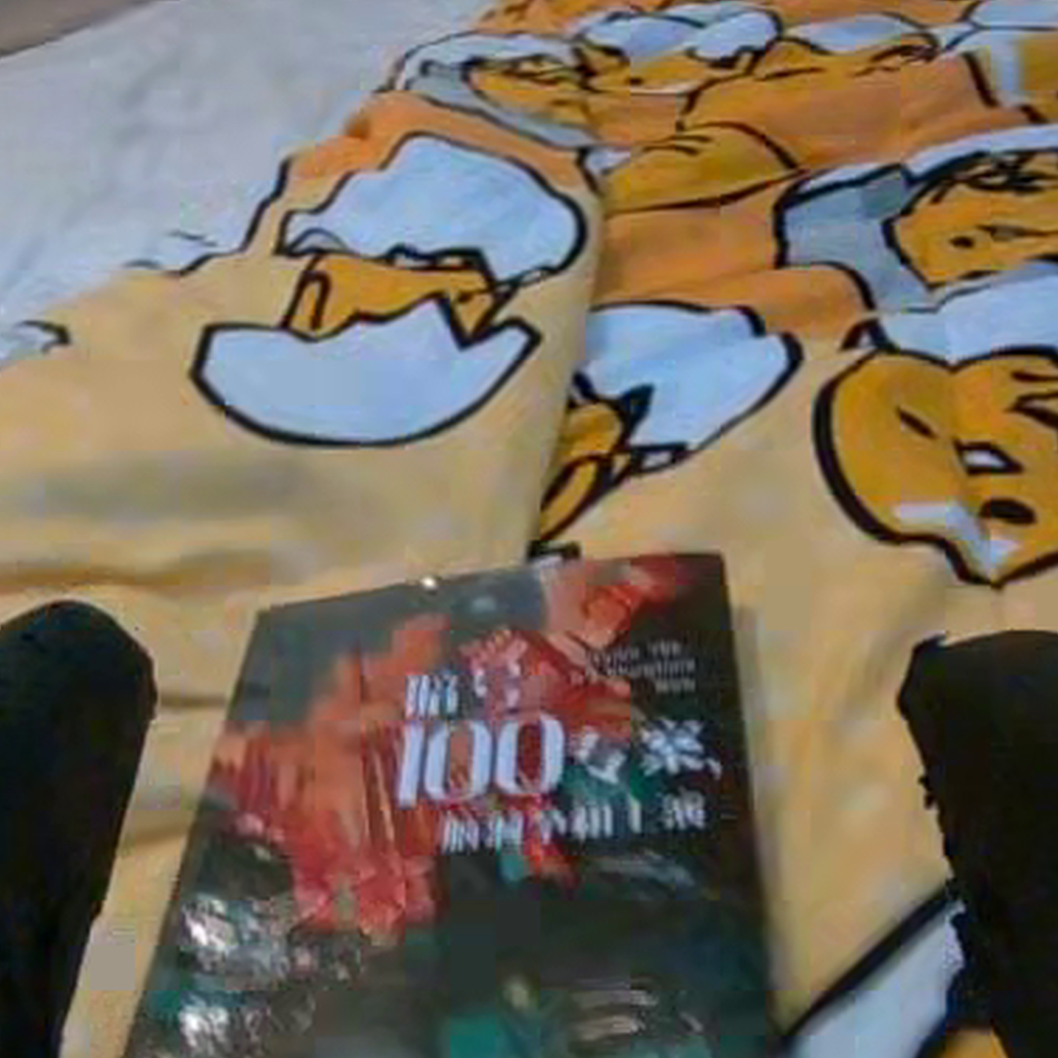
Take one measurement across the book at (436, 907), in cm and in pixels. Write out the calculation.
True size ≈ 13.5 cm
Endpoints: (170, 907), (761, 907)
Size in the image = 761 - 170 = 591 px
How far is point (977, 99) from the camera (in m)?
0.595
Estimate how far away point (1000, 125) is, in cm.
57.2
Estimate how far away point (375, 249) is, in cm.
50.6
